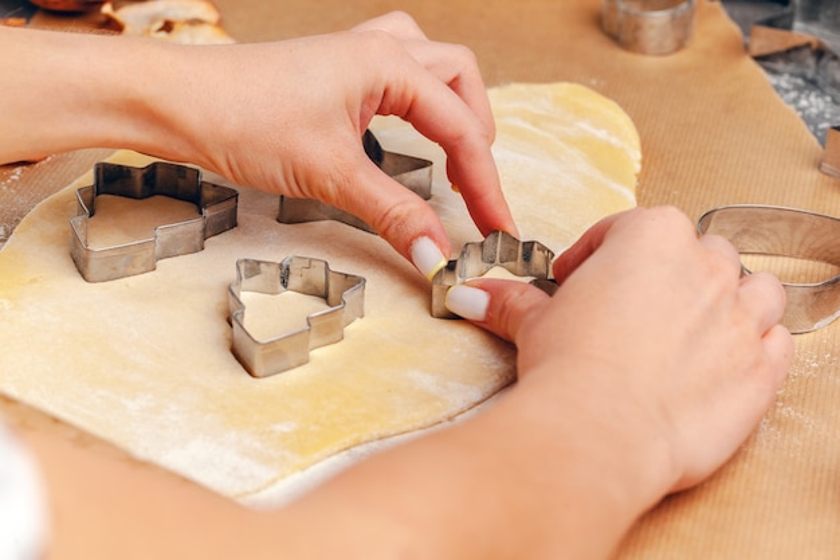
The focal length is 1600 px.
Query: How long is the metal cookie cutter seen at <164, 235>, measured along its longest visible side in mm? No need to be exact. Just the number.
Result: 68
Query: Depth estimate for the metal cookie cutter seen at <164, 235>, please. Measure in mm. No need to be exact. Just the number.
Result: 623
